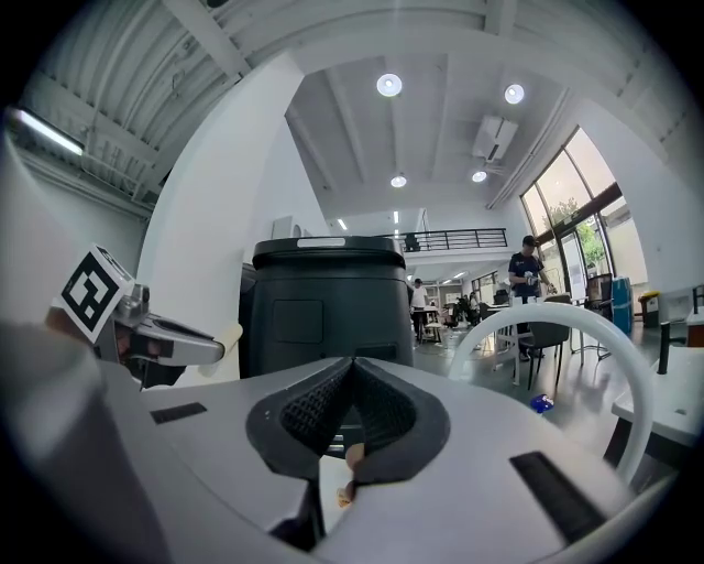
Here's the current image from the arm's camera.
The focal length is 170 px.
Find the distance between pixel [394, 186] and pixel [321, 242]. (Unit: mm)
6111 millimeters.
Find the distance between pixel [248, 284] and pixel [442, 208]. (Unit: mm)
6607 millimeters.
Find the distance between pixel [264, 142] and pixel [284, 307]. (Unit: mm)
637 millimeters.
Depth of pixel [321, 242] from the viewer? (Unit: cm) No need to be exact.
43 centimeters.
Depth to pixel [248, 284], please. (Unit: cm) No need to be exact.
76 centimeters.
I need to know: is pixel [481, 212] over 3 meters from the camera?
Yep.
